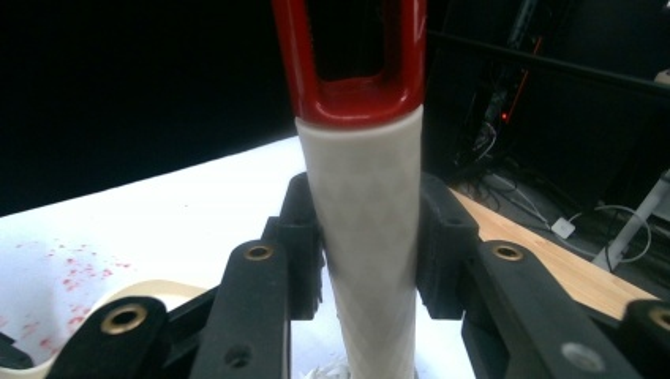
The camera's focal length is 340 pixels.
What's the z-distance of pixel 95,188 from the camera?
105.6 centimetres.
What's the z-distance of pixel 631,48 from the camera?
128.7 centimetres.
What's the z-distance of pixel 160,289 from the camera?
25.4 centimetres.
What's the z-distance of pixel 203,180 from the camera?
39.6 centimetres.
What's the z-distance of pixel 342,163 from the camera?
6.7 centimetres.
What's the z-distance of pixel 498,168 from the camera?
182.8 centimetres.
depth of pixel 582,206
146.8 centimetres.
